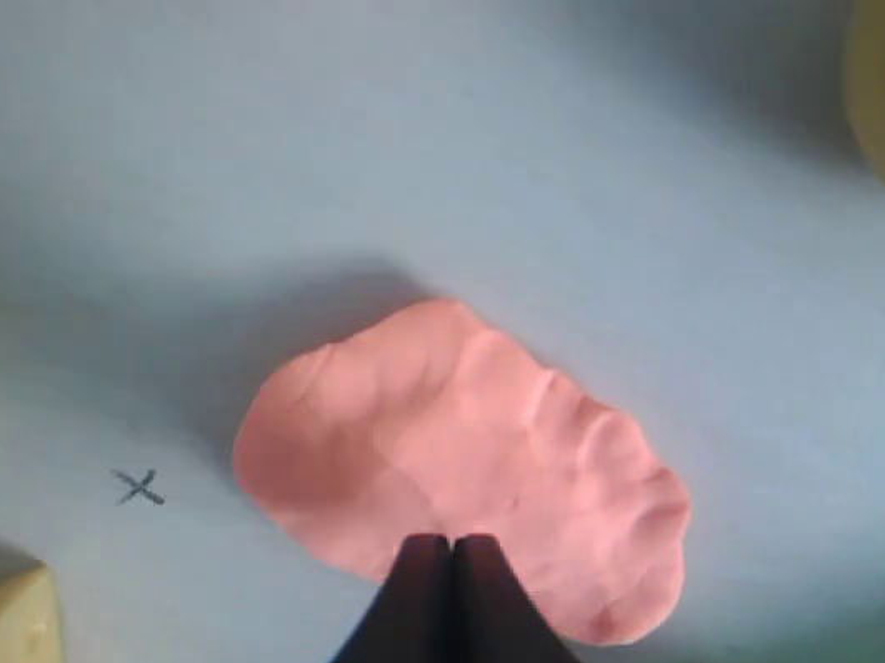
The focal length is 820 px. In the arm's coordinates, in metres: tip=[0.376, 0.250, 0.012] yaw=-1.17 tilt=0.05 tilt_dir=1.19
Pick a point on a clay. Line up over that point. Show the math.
Clay: at (415, 425)
Going straight down, the gripper lands at: (456, 519)
Gap right in the picture ≈ -0.007 m
Gap up in the picture ≈ 0.017 m
Picture right, in the arm's axes = (cos(yaw), sin(yaw)) = (cos(-1.17), sin(-1.17)) = (0.390, -0.921)
Picture up, in the arm's axes = (-sin(yaw), cos(yaw)) = (0.921, 0.390)
Move = gap right × picture right + gap up × picture up = -0.007 × (0.390, -0.921) + 0.017 × (0.921, 0.390) = (0.013, 0.013) m
Goal = tip + move = (0.376, 0.250) + (0.013, 0.013) = (0.389, 0.263) m
Length of the move = √(0.013² + 0.013²) = 0.018 m
Already lined up (within 0.02 m)? 0.018 < 0.02, so yes
